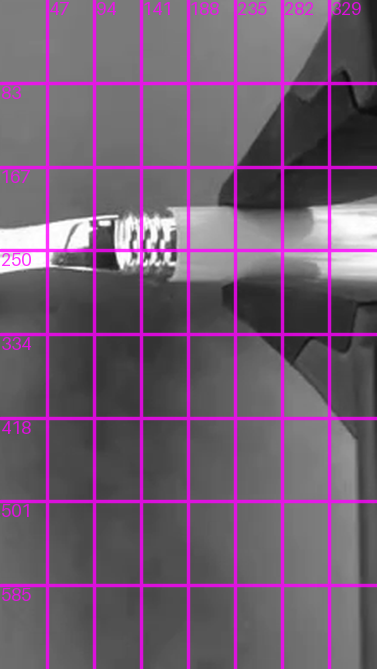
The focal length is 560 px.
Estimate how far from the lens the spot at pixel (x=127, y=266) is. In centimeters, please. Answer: Roughly 9.4 cm from the viewpoint.
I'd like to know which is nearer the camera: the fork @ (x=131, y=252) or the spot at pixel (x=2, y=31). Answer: Pretty sure it's the fork @ (x=131, y=252).
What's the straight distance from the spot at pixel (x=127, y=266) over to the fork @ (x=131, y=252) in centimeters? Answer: They're about 0.3 cm apart.
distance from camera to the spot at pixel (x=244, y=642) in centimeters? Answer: I'd say 11.3 cm.
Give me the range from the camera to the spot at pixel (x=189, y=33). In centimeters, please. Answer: That's 14.0 cm.
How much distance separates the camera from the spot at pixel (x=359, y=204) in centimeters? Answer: Around 10.0 cm.
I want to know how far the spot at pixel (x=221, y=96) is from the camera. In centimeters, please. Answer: About 13.9 cm.
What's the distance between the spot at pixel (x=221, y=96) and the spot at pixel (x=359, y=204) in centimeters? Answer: Looks like 5.8 cm.
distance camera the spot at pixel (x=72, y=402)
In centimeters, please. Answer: About 10.9 cm.
